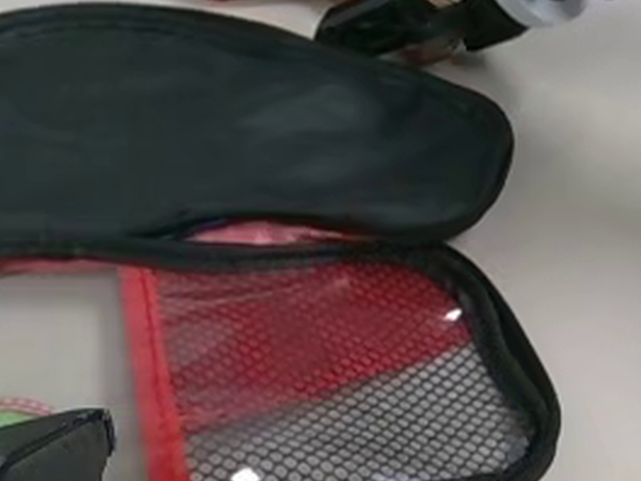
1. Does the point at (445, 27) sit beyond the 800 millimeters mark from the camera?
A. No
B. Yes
A
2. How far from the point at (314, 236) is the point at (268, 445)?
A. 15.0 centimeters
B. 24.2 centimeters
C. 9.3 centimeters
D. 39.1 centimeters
C
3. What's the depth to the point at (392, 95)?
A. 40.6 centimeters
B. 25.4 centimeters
A
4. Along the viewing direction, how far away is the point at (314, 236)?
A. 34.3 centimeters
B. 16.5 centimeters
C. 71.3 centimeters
A
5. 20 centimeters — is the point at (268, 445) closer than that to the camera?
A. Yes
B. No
B
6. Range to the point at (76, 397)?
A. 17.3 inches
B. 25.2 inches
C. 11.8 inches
C
